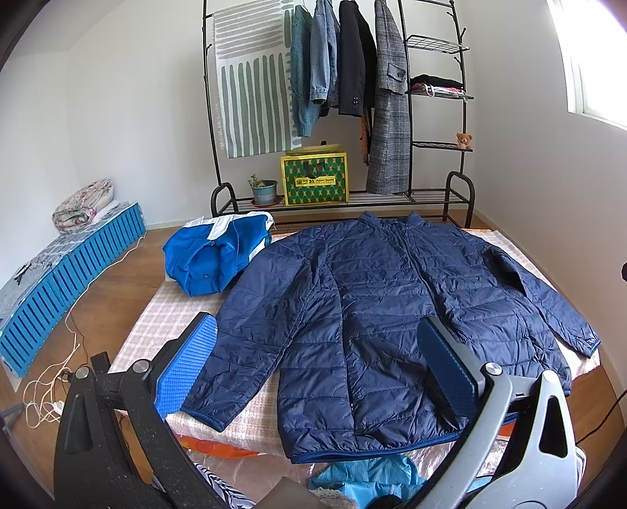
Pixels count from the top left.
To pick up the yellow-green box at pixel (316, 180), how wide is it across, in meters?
0.340 m
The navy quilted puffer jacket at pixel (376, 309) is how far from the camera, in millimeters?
458 mm
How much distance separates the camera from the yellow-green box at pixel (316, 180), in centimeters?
121.7 cm
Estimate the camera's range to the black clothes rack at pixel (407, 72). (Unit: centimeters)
83.0 cm
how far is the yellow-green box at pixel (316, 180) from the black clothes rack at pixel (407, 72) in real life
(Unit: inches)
28.7 in
